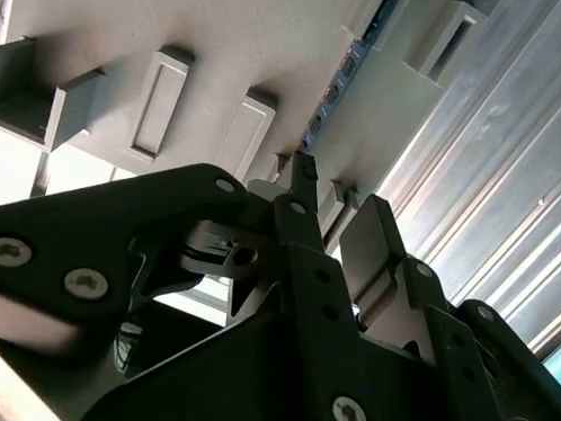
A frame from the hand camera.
Operator: how far away is the surface at <137, 55> from the camera in this shot
Robot: 23.0 cm
Operator: how far away is the surface at <203, 26> from the camera in this shot
Robot: 22.2 cm
Operator: how far away is the surface at <301, 325> from the camera in this shot
Robot: 7.7 cm
Operator: how far away is the surface at <189, 140> from the camera in this shot
Robot: 25.0 cm
Operator: how far away is the surface at <214, 340> from the camera in this shot
Robot: 7.6 cm
